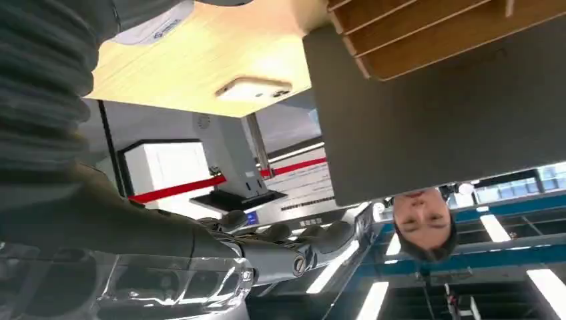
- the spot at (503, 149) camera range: 26.6 centimetres
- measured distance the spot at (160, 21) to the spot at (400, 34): 19.4 centimetres
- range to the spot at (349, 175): 33.2 centimetres
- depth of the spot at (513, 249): 325.5 centimetres
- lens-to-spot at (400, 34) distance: 19.2 centimetres
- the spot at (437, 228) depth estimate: 76.8 centimetres
